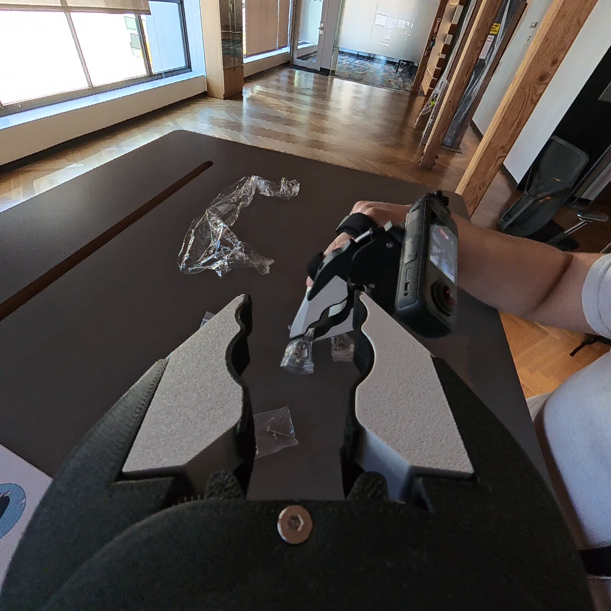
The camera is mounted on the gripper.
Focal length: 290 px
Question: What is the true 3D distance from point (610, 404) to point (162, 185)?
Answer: about 71.3 cm

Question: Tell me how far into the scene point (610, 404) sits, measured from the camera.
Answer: about 26.7 cm

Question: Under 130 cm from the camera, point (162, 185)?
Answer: yes

